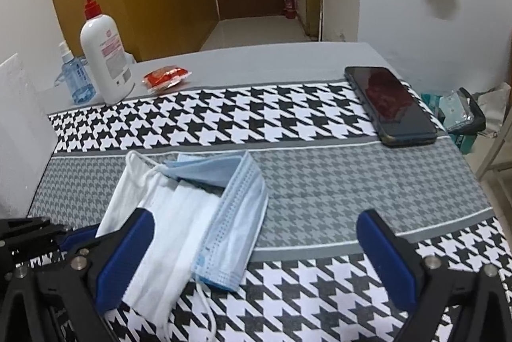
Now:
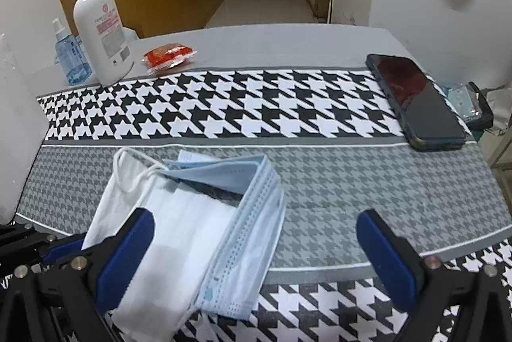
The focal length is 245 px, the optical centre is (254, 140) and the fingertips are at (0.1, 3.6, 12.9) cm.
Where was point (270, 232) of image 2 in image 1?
[253, 215]
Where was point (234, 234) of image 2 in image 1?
[222, 213]
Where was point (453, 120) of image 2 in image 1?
[426, 119]
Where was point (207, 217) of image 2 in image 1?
[203, 208]
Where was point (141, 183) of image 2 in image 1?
[147, 180]
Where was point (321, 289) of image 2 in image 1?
[301, 265]
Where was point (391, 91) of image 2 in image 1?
[366, 98]
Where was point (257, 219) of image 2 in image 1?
[242, 203]
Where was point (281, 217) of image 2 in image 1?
[264, 204]
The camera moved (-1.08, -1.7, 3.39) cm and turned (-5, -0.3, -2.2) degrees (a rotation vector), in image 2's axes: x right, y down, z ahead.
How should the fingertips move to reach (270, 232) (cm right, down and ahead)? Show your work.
Match in image 1: (253, 215)
Lens distortion: small
Without the rotation = (253, 215) rotated by (5, 0.3, 2.2) degrees = (252, 192)
Parallax in y = 192 - 232 = -40 px
Pixels from centre = 192 - 140 = 52 px
Depth = (focal length * move down - pixels from centre * move ahead) / parallax = (245 * (-1.7) - 52 * 3.39) / (-40) = (-416.5 - 176.28) / (-40) = -592.78 / (-40) = 14.8 cm
Right of the camera ~ 1.0 cm
Down from the camera ~ 5.9 cm
From the fingertips = (right, down, depth) - fingertips = (1.0, 5.9, 14.8) - (0.1, 3.6, 12.9) = (0.9, 2.3, 1.9) cm
Is that point where the fingertips would close? no
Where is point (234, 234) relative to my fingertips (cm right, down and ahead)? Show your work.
Match in image 1: (222, 213)
Lens distortion: small
Without the rotation = (222, 213) rotated by (5, 0.3, 2.2) degrees = (222, 189)
Parallax in y = 189 - 234 = -45 px
Pixels from centre = 189 - 140 = 49 px
Depth = (focal length * move down - pixels from centre * move ahead) / parallax = (245 * (-1.7) - 49 * 3.39) / (-45) = (-416.5 - 166.11) / (-45) = -582.61 / (-45) = 12.9 cm
Right of the camera ~ -1.1 cm
Down from the camera ~ 5.3 cm
From the fingertips = (right, down, depth) - fingertips = (-1.1, 5.3, 12.9) - (0.1, 3.6, 12.9) = (-1.2, 1.7, 0.0) cm
Is that point where the fingertips would close? maybe
